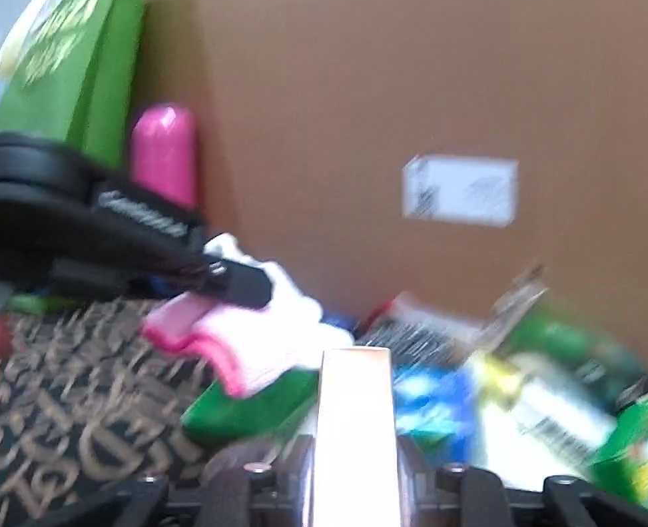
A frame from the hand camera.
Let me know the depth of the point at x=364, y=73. The point at x=364, y=73 sits about 0.379 m away.
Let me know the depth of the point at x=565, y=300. The point at x=565, y=300 sits about 0.325 m away.
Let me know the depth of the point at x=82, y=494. The point at x=82, y=494 sits about 0.224 m away.
